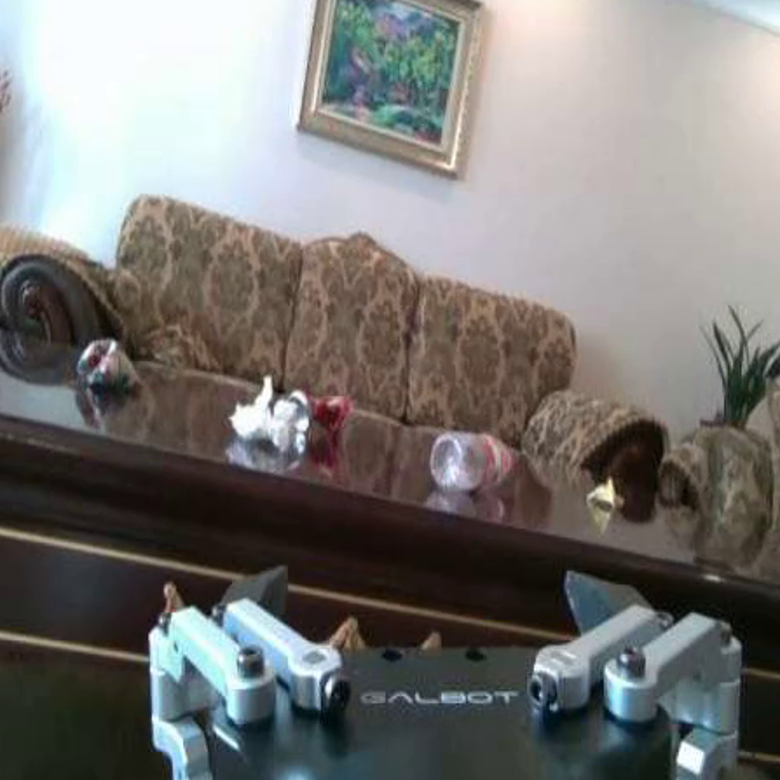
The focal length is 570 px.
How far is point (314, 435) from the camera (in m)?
0.921
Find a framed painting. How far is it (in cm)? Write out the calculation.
Position in the image: (386, 67)
Endpoints: (307, 59), (475, 80)
Span in pixels = sqrt((475 - 307)^2 + (80 - 59)^2) = 169 px
Physical span: about 81.9 cm
Depth = focal length * physical span / span in pixels = 570 * 81.9 / 169 = 276.2 cm
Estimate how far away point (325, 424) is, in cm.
101.8
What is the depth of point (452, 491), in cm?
79.9
